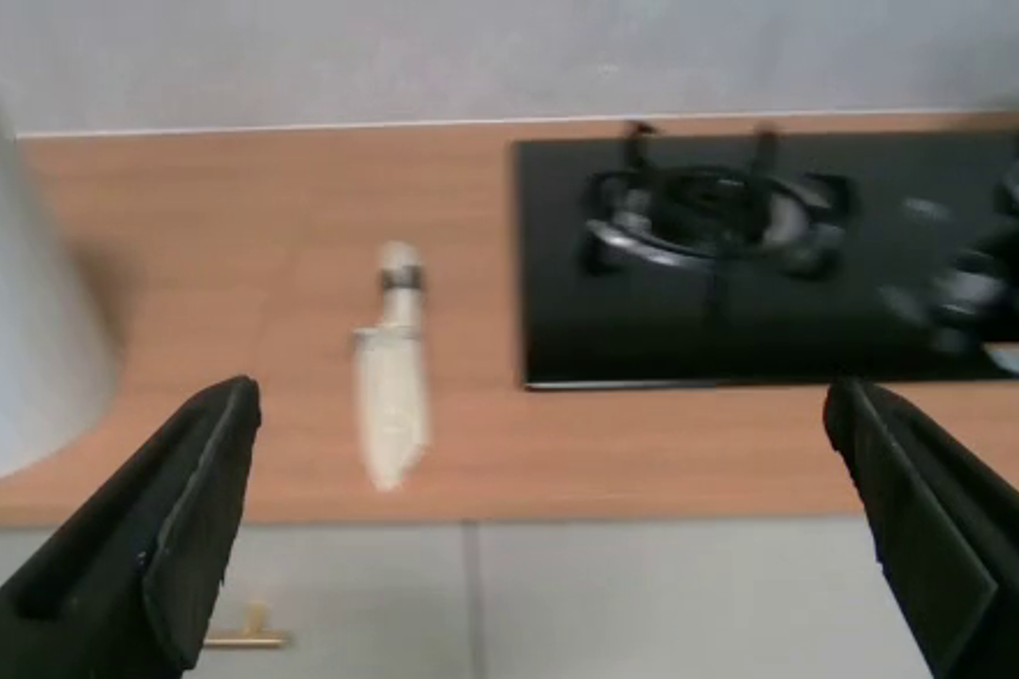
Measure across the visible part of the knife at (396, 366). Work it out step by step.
Real span: about 4.4 cm
Edges: (356, 368), (421, 365)
Apparent span = sqrt((421 - 356)^2 + (368 - 365)^2) = 65 px
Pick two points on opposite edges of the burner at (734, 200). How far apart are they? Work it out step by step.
Real span: about 22.9 cm
Edges: (588, 192), (849, 207)
Apparent span = sqrt((849 - 588)^2 + (207 - 192)^2) = 261 px
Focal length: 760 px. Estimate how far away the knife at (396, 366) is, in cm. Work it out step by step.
Depth = focal length * real span / apparent span = 760 * 4.4 / 65 = 51.4 cm
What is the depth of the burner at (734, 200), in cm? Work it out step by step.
Depth = focal length * real span / apparent span = 760 * 22.9 / 261 = 66.7 cm
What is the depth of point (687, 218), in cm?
63.7
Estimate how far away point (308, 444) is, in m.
0.464
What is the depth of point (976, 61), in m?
0.835
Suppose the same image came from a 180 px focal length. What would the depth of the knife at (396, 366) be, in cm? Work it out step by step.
Depth = focal length * real span / apparent span = 180 * 4.4 / 65 = 12.2 cm
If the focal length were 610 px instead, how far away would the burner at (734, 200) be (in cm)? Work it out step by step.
Depth = focal length * real span / apparent span = 610 * 22.9 / 261 = 53.5 cm
